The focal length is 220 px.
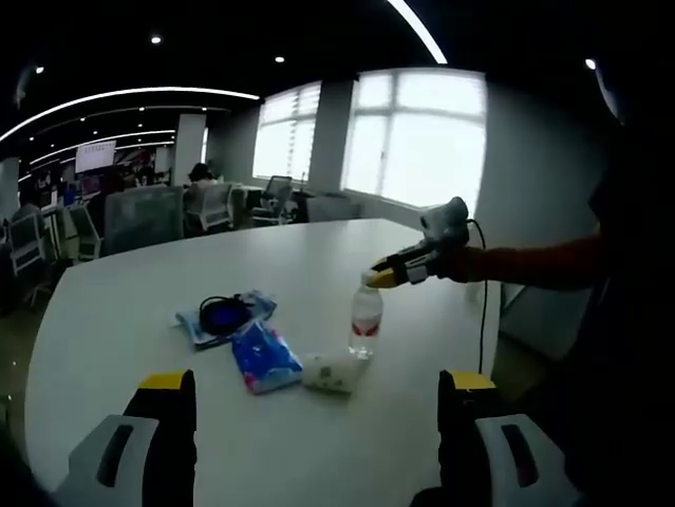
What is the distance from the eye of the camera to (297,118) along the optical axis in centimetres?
311.2

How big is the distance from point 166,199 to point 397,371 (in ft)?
3.929

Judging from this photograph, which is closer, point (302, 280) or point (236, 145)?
point (302, 280)

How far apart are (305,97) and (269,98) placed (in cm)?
110.7

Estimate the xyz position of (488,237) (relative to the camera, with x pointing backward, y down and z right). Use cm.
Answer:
(-169.5, -17.1, 136.6)

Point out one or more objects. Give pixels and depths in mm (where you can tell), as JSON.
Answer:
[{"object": "black ring", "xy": [219, 314]}, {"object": "white table", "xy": [127, 306]}, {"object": "clear water bottle", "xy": [366, 322]}, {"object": "small white pack", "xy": [331, 372], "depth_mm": 322}, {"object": "blue tissue pack", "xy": [262, 357], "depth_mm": 342}]

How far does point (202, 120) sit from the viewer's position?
4.063 metres

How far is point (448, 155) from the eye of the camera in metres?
1.833

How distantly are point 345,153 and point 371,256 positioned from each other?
2150 mm

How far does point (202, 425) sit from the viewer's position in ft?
0.686

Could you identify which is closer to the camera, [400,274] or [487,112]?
[400,274]

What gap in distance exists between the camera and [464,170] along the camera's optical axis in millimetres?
1759

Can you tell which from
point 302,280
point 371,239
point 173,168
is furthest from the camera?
point 173,168

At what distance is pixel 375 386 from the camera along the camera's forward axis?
0.335 meters

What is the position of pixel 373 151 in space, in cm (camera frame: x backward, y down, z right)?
(-241.1, -119.2, 42.3)

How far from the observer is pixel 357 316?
1.206ft

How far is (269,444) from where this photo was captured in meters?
0.213

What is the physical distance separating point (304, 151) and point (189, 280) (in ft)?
10.045
